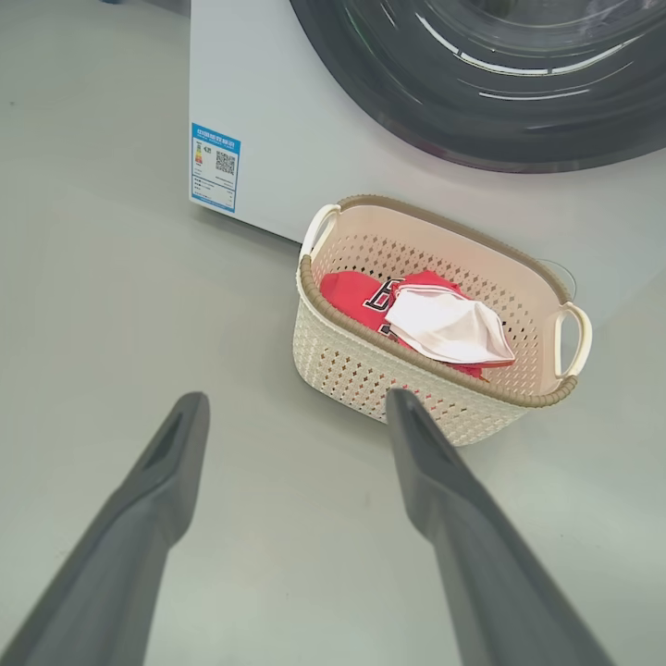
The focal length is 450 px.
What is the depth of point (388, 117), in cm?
42.2
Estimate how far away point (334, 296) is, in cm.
52.1
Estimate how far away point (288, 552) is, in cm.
40.0
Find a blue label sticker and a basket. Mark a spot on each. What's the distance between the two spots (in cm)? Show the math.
Blue label sticker: at (214, 146), depth ≈ 53.9 cm
Basket: at (378, 237), depth ≈ 53.4 cm
Gap in the image plane ≈ 22.5 cm
Depth gap = 53.9 - 53.4 = 0.5 cm
Distance = √(gap in the image plane² + depth gap²) = √(22.5² + 0.5²) = 22.5 cm
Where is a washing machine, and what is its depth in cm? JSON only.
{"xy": [572, 121], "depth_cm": 37.8}
